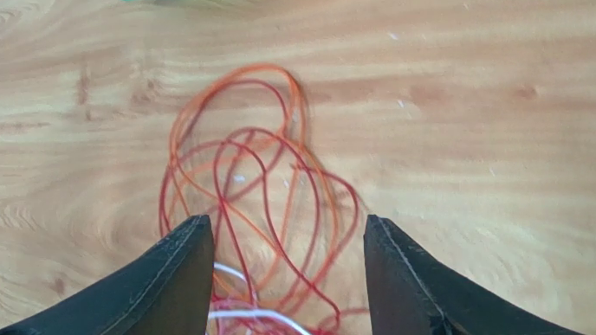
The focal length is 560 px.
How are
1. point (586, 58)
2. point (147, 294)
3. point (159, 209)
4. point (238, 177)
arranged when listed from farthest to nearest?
point (159, 209) → point (238, 177) → point (586, 58) → point (147, 294)

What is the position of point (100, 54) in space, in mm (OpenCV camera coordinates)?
(-171, -97, 478)

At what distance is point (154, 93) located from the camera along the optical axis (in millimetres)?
424

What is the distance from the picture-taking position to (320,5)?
13.65 inches

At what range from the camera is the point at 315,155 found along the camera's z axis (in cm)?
32.5

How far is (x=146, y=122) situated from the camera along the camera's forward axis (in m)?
0.421

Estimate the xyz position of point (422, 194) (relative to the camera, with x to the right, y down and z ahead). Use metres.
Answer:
(0.062, 0.014, 0.282)

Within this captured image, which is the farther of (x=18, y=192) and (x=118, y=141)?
(x=18, y=192)

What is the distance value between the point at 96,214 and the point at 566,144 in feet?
1.104

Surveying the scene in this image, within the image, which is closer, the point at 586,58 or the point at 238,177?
the point at 586,58

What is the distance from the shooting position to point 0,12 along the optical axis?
0.611 meters

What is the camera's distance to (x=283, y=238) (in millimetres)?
326

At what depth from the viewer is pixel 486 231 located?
0.260 m

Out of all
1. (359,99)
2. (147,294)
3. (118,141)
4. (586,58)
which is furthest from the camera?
(118,141)

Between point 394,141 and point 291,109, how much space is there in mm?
74

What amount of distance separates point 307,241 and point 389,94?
9.3 centimetres

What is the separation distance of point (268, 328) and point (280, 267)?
0.116ft

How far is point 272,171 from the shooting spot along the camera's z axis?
0.341 m

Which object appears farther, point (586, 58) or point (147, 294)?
point (586, 58)

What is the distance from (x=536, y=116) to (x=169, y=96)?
258 millimetres

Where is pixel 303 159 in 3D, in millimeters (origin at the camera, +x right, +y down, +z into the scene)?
(3, -5, 330)

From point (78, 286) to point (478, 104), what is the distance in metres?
0.327

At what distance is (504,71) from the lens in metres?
0.271
